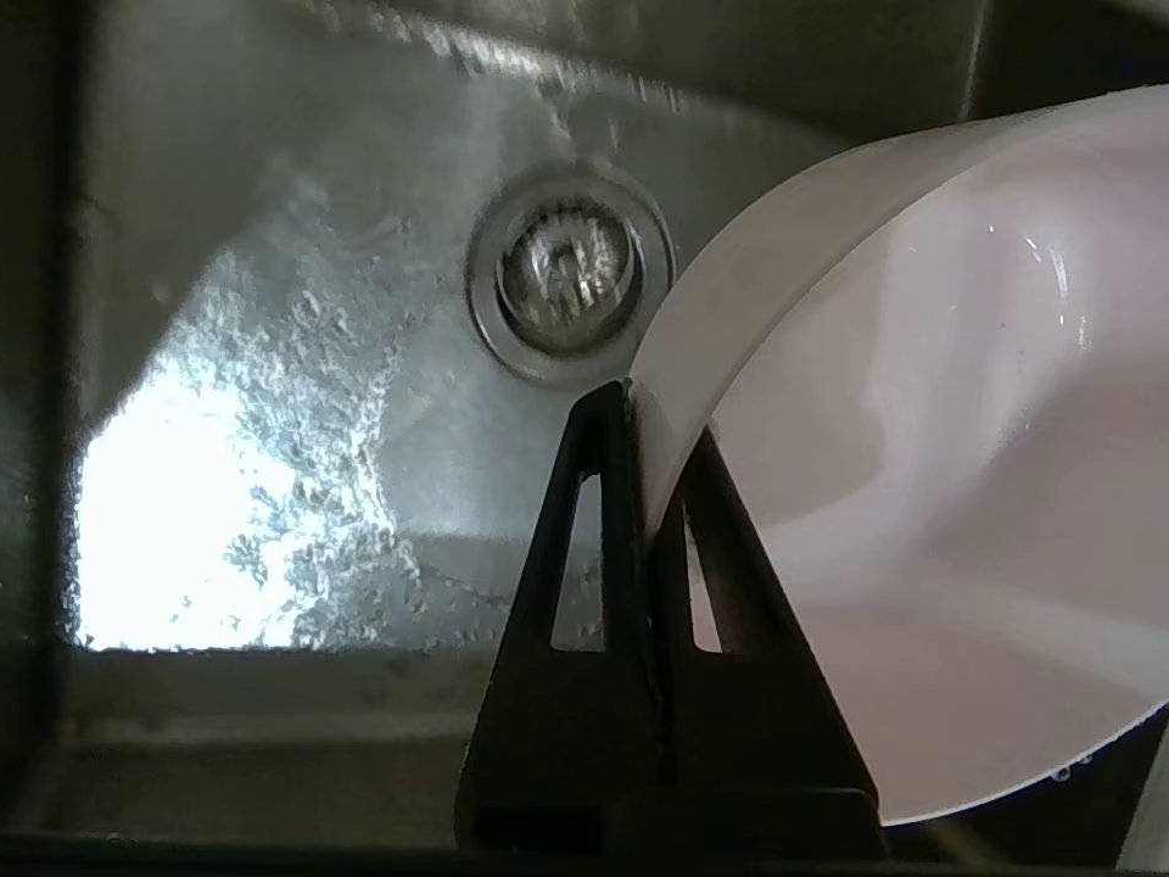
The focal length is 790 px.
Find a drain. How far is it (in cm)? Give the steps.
Location: (572, 257)
Endpoints: (515, 373), (613, 177)
Size in the image = √((613 − 515)² + (373 − 177)²) = 219 px
True size ≈ 12.0 cm
Distance = focal length × true size / size in the image = 790 × 12.0 / 219 = 43.3 cm
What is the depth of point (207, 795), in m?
0.395
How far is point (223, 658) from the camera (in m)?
0.425
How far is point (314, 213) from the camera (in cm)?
38.9
